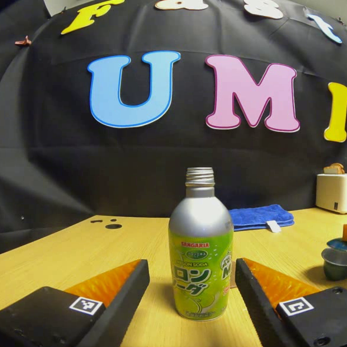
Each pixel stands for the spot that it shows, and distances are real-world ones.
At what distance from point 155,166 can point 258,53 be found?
61.2 cm

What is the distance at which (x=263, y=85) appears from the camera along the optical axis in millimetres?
537

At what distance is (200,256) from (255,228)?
0.383m

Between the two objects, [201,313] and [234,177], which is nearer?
[201,313]

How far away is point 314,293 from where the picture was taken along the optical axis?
0.195 ft

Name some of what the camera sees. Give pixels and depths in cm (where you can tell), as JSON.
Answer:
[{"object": "teacup", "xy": [339, 262], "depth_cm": 15.9}, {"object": "water bottle", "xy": [201, 254]}]

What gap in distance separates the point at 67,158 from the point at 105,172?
0.532 feet

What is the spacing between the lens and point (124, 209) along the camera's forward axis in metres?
0.626

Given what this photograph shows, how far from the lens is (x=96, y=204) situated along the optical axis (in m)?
0.624

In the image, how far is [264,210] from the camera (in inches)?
22.61

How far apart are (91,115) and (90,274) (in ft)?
1.770

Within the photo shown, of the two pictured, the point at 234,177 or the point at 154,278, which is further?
the point at 234,177

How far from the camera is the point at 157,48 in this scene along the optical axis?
533mm

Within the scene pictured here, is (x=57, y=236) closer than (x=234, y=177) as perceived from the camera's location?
Yes

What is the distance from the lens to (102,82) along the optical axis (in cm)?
55.4

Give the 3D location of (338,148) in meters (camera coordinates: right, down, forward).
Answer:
(0.675, -0.120, 0.551)

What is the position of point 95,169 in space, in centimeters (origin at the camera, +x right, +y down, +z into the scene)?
(-26.8, -1.6, 60.3)

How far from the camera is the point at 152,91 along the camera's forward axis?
0.554 m
